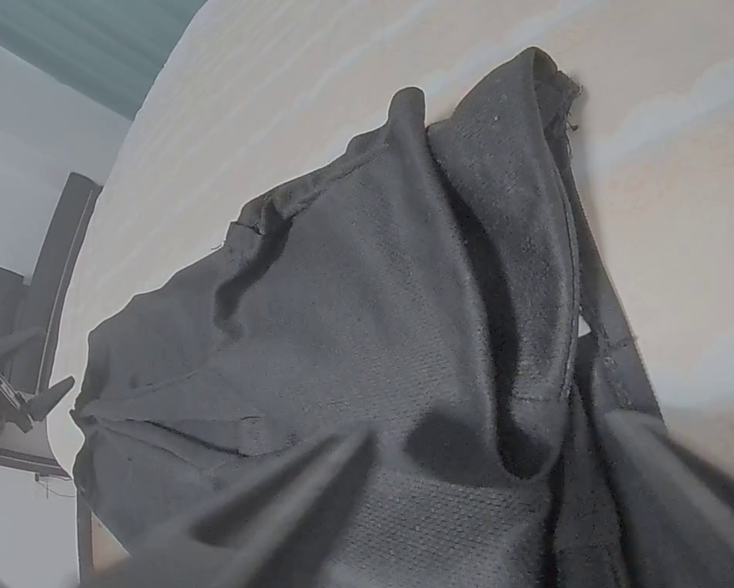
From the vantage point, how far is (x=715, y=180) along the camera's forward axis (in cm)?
7.8

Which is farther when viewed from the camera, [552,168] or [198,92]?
[198,92]

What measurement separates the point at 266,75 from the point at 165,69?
1.052 m

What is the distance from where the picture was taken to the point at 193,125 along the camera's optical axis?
50.2cm

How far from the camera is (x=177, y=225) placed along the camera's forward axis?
40.0 centimetres

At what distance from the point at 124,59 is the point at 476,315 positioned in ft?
8.118

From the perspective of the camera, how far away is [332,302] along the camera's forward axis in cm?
19.1

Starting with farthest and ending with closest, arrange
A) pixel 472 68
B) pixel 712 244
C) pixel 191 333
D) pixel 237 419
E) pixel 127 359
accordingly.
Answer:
pixel 127 359, pixel 191 333, pixel 237 419, pixel 472 68, pixel 712 244

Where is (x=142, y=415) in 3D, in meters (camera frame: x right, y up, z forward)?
(-0.181, -0.099, 0.313)

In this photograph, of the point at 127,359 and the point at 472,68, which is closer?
the point at 472,68

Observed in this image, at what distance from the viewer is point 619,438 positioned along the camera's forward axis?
93mm

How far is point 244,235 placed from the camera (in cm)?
21.2

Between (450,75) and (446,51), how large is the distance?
0.77 inches

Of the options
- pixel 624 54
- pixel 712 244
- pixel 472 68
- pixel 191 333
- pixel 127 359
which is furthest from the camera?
pixel 127 359

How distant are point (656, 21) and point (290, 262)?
0.190 metres

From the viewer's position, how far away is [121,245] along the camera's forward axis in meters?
0.610

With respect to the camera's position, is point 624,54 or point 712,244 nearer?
point 712,244

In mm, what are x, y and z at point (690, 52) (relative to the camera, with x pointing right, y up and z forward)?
(103, 77, 86)

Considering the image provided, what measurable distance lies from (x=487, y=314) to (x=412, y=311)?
3.1 cm

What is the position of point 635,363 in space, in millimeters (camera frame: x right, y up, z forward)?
(67, -21, 88)

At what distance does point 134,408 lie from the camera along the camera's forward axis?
12.77 inches

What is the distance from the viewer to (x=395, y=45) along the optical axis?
0.209 m

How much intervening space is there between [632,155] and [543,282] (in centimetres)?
5.0
